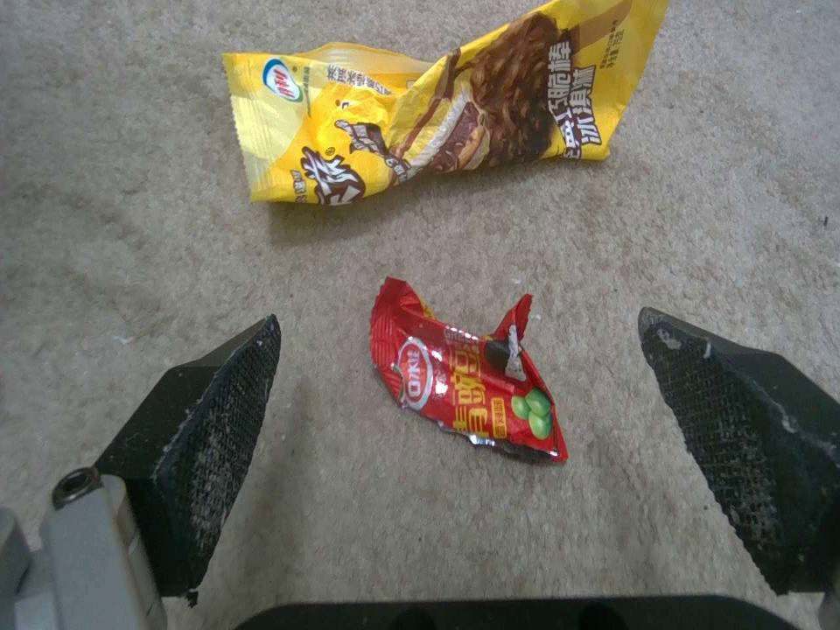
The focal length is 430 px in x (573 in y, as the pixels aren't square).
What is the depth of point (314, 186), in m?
0.155
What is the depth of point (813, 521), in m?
0.069
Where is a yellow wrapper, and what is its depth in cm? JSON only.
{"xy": [438, 115], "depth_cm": 18.7}
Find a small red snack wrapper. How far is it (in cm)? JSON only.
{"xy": [465, 386], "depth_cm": 14.6}
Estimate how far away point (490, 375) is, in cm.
14.7
